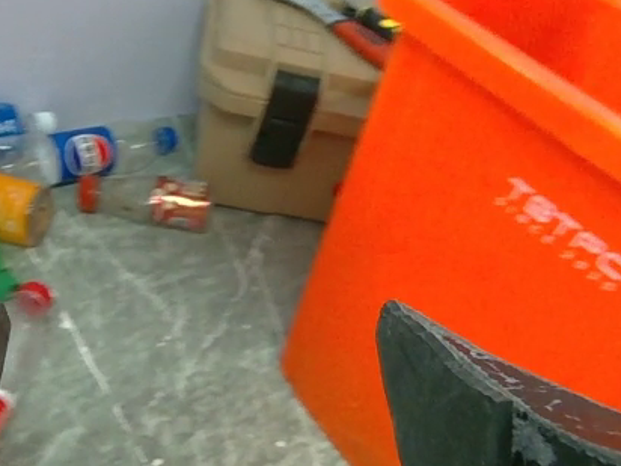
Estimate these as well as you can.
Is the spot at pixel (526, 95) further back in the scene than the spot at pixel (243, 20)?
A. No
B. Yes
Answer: A
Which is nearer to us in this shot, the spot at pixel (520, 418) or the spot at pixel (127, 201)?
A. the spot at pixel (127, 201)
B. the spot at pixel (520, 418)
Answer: B
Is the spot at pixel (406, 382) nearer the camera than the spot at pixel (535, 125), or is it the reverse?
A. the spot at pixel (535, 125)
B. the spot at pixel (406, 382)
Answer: B
